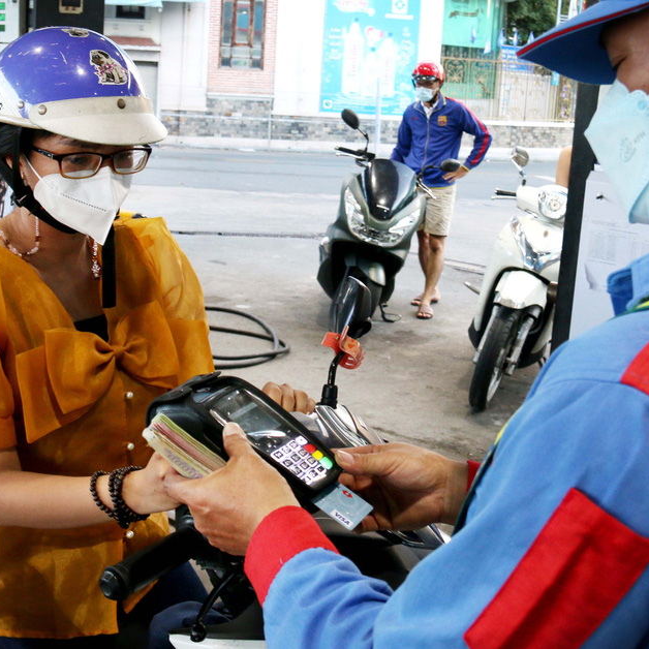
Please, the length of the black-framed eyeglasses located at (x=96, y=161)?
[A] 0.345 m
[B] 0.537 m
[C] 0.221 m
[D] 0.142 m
D
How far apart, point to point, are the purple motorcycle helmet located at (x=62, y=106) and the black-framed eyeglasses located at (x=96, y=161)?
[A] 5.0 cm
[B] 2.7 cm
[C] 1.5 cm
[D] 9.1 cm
D
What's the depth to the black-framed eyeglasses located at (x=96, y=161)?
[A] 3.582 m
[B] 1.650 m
B
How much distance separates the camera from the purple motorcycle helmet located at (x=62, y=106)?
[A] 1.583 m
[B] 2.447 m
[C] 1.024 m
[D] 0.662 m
A
